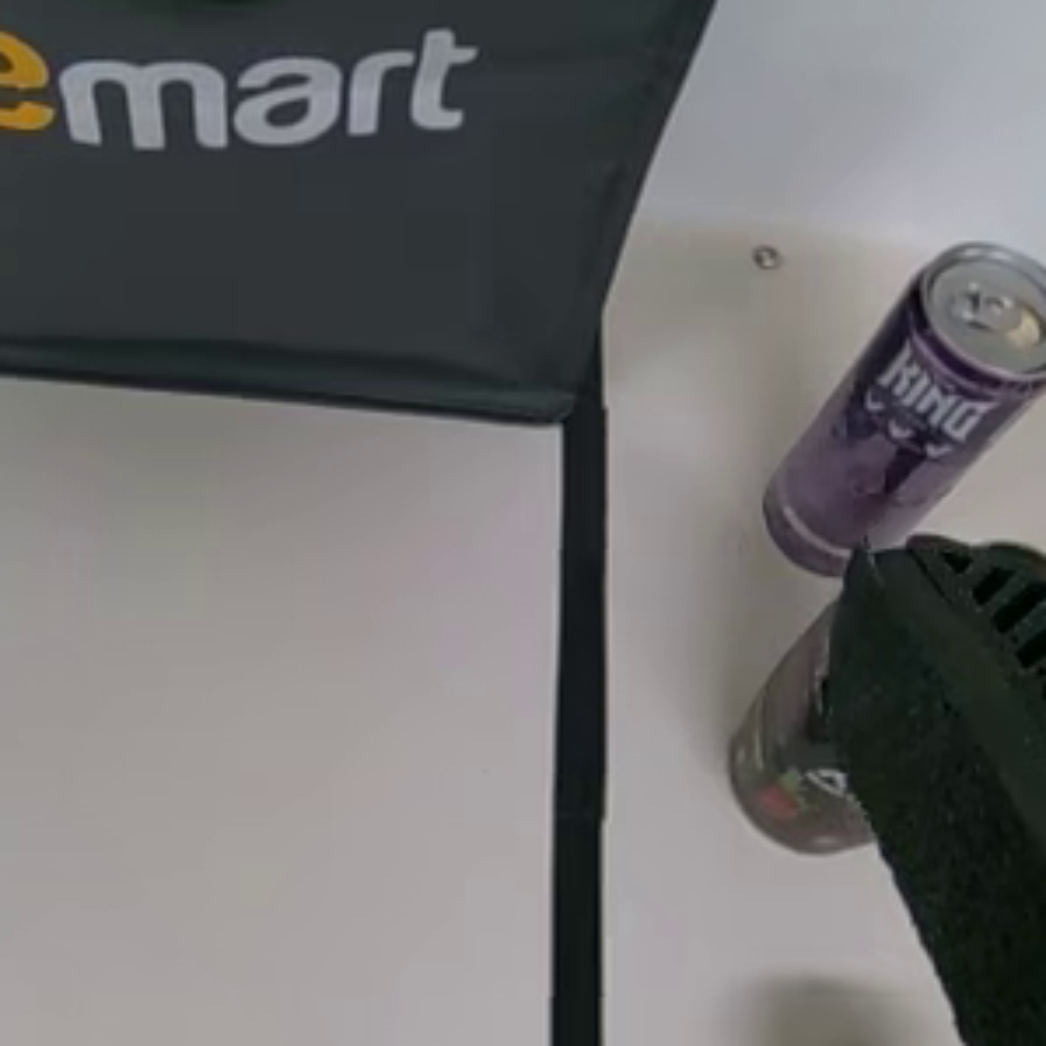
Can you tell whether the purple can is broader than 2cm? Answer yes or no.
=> Yes
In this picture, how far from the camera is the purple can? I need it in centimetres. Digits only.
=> 44.5
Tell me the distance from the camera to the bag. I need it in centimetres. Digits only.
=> 35.5
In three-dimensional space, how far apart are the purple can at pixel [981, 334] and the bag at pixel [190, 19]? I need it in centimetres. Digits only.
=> 26.5
